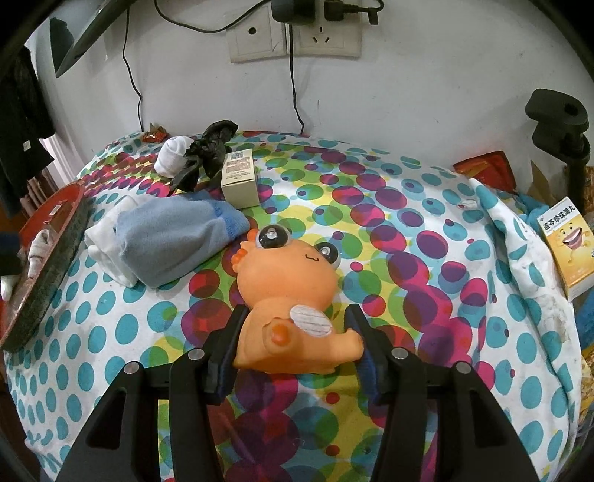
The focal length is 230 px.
Of the black crumpled bag at (212,148) and the rolled blue sock at (174,244), the more distant from the viewpoint is the black crumpled bag.
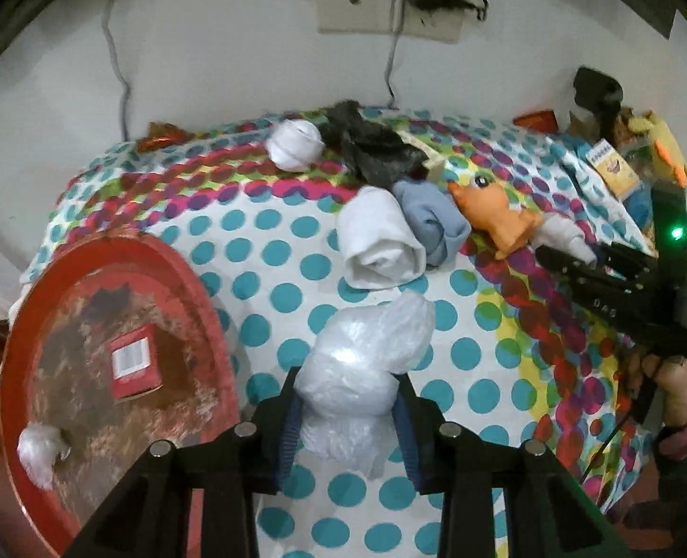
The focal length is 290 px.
Of the small red box at (132,370) and the polka-dot cloth at (267,273), the more distant from the viewpoint is the polka-dot cloth.
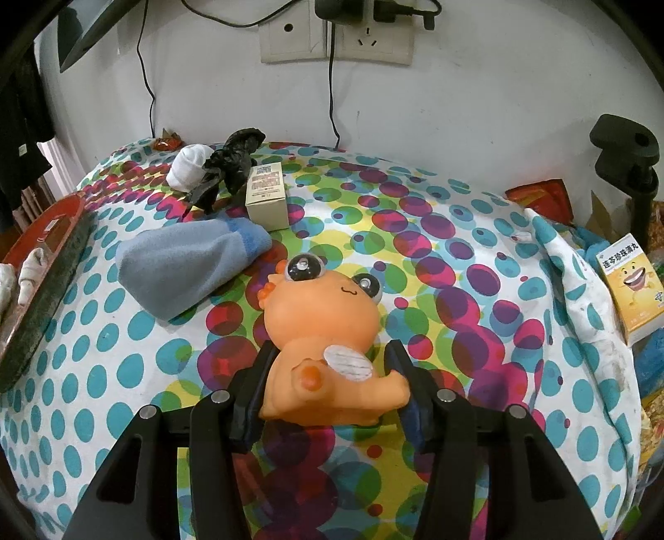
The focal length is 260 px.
Of the spot at pixel (387,122) and the spot at pixel (374,214), the more distant from the viewpoint is the spot at pixel (387,122).
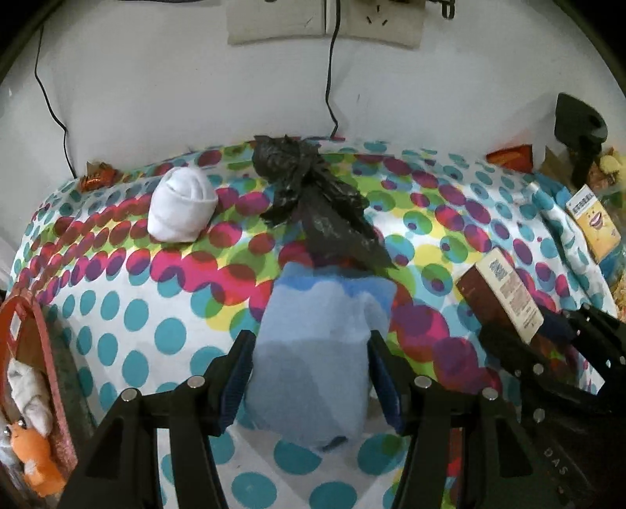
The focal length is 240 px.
Of the spot at pixel (257,455) and the dotted cloth at (172,337), the more distant from the viewpoint is the dotted cloth at (172,337).
